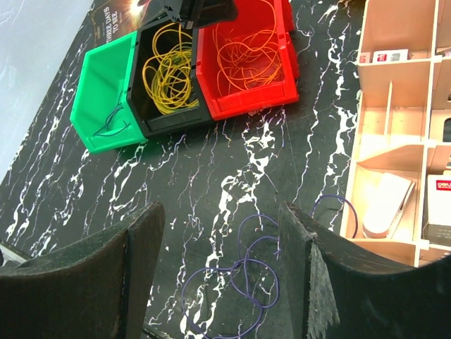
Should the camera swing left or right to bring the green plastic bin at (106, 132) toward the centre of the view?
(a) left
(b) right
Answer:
a
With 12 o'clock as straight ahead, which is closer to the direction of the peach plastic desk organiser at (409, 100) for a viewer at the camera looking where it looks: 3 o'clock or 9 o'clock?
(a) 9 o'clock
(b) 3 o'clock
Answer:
b
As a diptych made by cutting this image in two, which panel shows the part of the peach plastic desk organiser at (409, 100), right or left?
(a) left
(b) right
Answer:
b
